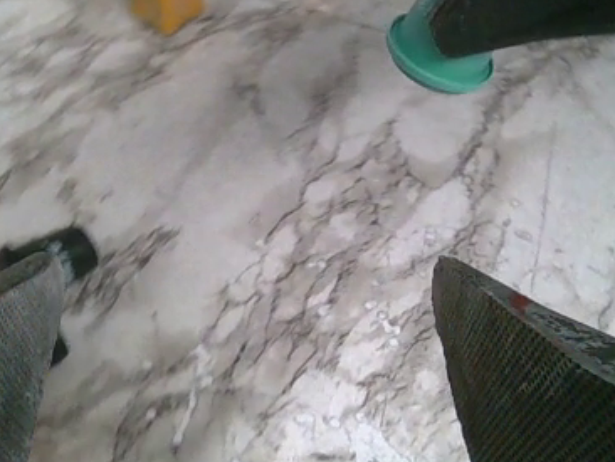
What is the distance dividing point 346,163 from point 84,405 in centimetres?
19.4

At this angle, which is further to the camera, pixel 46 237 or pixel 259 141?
pixel 259 141

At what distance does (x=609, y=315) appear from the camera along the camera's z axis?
34.4 cm

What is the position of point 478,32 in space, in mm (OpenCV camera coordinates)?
(47, -55, 182)

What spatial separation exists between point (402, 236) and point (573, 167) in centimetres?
12.0

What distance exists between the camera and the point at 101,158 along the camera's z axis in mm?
373

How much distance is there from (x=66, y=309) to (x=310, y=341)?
0.12 metres

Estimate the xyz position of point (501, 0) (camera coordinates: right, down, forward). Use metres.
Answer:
(0.051, -0.060, 0.173)

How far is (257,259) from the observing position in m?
0.34

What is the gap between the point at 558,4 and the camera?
0.561ft

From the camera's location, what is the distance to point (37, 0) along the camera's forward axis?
449mm

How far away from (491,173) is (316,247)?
11.7 cm

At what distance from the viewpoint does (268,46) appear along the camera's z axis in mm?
439

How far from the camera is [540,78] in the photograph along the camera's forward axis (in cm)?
44.1

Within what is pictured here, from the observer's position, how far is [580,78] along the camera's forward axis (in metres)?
0.44

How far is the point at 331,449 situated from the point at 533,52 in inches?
12.04

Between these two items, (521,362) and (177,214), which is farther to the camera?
(177,214)

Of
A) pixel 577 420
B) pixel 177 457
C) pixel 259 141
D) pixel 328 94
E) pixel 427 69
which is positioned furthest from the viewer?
pixel 328 94

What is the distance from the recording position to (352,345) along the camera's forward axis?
322 millimetres

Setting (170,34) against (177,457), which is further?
(170,34)

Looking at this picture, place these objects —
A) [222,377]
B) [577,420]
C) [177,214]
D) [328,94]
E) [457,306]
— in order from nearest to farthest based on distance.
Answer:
[577,420], [457,306], [222,377], [177,214], [328,94]

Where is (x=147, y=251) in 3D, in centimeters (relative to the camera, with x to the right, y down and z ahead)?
(-8.4, 1.0, 34.1)

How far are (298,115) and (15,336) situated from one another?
0.30 metres
